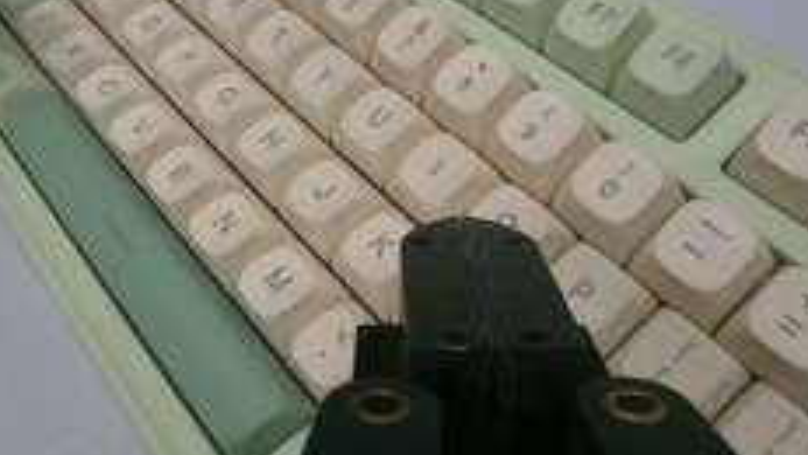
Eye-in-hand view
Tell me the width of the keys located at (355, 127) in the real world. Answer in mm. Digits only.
17
